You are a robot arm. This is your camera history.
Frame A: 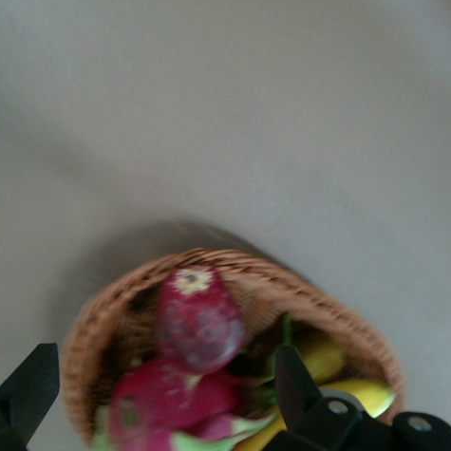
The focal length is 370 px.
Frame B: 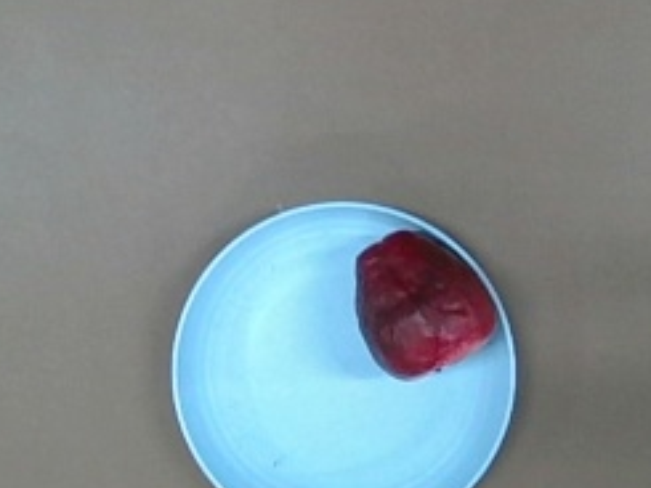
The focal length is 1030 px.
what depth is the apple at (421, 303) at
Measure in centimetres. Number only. 54.4
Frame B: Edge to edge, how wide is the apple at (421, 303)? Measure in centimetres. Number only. 7.0
